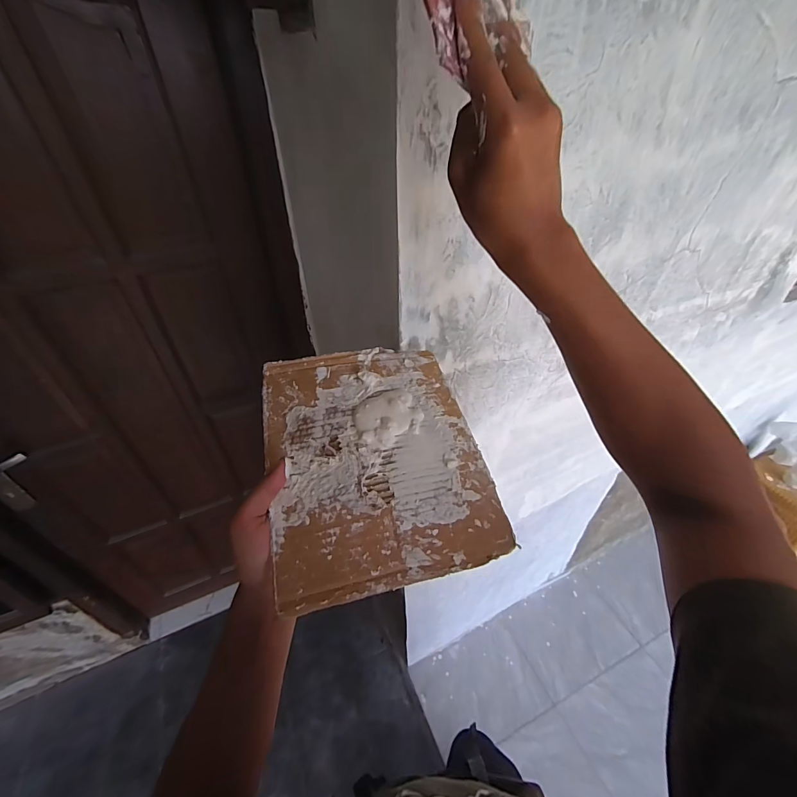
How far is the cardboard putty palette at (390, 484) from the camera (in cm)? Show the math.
Endpoints: (380, 347), (378, 595)
Actual span ≈ 22.6 cm
Span in pixels = √((380 − 378)² + (595 − 347)²) = 248 px
Focal length ≈ 380 px
Distance = focal length × actual span / span in pixels = 380 × 22.6 / 248 = 34.6 cm
